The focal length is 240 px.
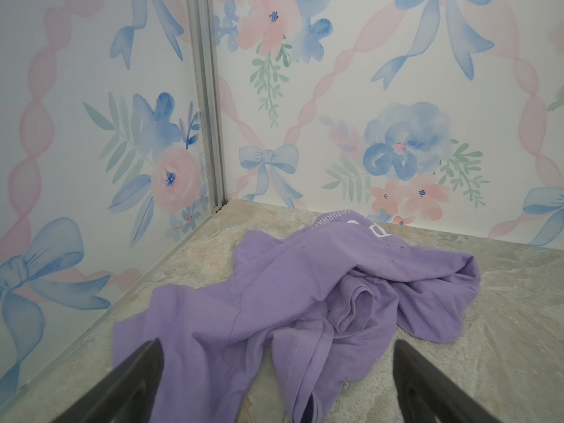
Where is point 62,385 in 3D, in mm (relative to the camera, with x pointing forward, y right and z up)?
(210, -203, -150)

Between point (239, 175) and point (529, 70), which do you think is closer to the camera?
point (529, 70)

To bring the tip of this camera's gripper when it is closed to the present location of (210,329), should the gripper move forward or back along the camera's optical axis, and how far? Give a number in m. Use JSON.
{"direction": "forward", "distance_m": 0.134}

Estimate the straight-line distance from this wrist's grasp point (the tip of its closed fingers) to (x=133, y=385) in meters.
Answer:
0.05

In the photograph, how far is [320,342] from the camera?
21.8cm

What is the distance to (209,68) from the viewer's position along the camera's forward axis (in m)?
0.47

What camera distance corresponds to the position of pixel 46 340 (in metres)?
0.27

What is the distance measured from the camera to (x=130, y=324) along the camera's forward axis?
0.27 metres

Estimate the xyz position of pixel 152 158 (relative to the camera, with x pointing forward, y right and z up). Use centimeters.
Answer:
(39.5, -21.9, 8.4)

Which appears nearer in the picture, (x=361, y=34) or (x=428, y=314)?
(x=428, y=314)

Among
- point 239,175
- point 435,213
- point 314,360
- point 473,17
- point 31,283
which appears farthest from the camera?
point 239,175

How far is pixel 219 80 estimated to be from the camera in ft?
1.64

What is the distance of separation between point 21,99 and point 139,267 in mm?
257

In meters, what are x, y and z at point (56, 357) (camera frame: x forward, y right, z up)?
(0.280, -0.277, -0.168)

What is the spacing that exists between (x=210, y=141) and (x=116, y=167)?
0.759 feet

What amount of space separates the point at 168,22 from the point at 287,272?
42.4cm

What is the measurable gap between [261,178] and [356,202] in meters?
0.22

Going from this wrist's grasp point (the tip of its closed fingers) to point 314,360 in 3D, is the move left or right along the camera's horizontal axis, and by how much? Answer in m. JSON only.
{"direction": "right", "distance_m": 0.031}

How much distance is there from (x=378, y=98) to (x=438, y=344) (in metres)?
0.38

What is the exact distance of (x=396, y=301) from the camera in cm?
27.3

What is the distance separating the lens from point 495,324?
292 millimetres

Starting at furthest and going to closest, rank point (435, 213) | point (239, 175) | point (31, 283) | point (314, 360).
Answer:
point (239, 175) → point (435, 213) → point (31, 283) → point (314, 360)

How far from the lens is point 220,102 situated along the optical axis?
51.6 centimetres

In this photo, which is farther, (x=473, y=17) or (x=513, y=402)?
(x=473, y=17)

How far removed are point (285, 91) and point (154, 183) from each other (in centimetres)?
29.8

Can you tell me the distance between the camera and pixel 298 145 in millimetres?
512

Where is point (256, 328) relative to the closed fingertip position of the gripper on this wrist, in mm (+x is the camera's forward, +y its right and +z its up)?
(143, -22, -57)
